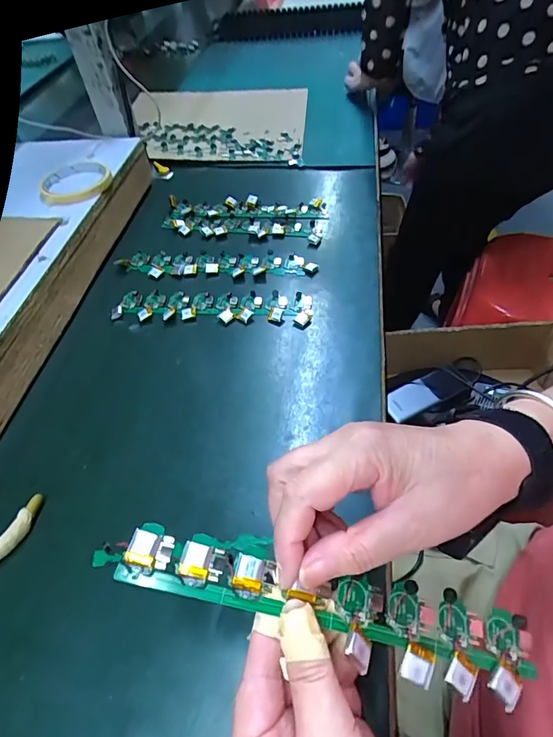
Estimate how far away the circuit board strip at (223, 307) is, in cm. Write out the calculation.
Endpoints: (112, 308), (313, 314)
Actual size ~ 22.7 cm
Size in the image = sqrt((313 - 112)**2 + (314 - 308)**2) = 201 px
Focal length ~ 440 px
Distance = focal length * actual size / size in the image = 440 * 22.7 / 201 = 49.7 cm
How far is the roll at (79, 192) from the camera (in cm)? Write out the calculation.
Endpoints: (39, 193), (111, 173)
Actual size ~ 9.5 cm
Size in the image = sqrt((111 - 39)**2 + (193 - 173)**2) = 75 px
Distance = focal length * actual size / size in the image = 440 * 9.5 / 75 = 55.7 cm
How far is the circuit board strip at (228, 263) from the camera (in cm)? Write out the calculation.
Endpoints: (115, 264), (318, 265)
Actual size ~ 25.1 cm
Size in the image = sqrt((318 - 115)**2 + (265 - 264)**2) = 203 px
Distance = focal length * actual size / size in the image = 440 * 25.1 / 203 = 54.4 cm
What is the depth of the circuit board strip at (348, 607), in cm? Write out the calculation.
Endpoints: (132, 532), (536, 672)
Actual size ~ 22.0 cm
Size in the image = sqrt((536 - 132)**2 + (672 - 532)**2) = 428 px
Distance = focal length * actual size / size in the image = 440 * 22.0 / 428 = 22.6 cm
